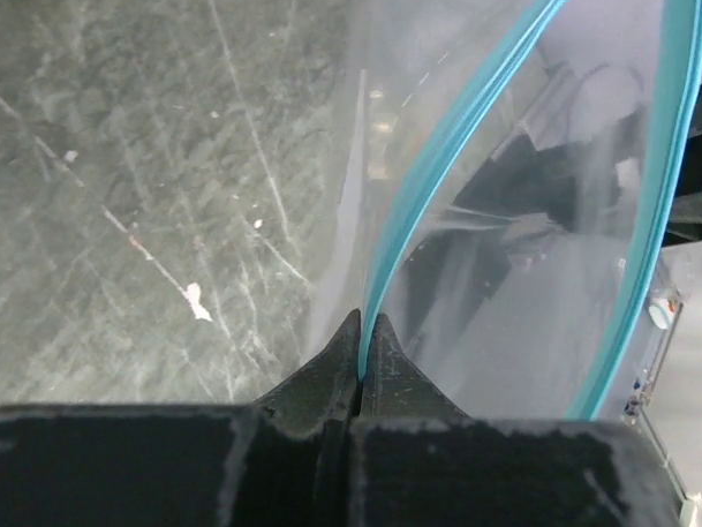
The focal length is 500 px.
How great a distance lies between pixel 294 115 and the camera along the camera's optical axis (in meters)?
0.459

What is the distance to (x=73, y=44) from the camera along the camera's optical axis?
0.359 metres

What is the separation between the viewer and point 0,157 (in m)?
0.332

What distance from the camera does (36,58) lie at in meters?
0.346

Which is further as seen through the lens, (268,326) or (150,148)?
(268,326)

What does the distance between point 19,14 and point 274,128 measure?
189mm

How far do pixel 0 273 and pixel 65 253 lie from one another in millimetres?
37

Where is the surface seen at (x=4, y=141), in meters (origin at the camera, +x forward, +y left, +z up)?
(0.333, 0.221, 0.078)

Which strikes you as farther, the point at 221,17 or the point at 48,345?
the point at 221,17

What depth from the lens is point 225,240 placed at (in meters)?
0.415

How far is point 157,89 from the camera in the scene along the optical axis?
390mm

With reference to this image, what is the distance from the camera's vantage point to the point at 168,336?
0.385 m

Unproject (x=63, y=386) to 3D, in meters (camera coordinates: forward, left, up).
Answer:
(0.344, 0.190, -0.082)

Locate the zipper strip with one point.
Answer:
(410, 203)

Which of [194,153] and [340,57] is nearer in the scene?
[194,153]

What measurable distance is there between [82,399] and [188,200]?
0.160 m

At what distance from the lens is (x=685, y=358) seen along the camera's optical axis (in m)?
1.298
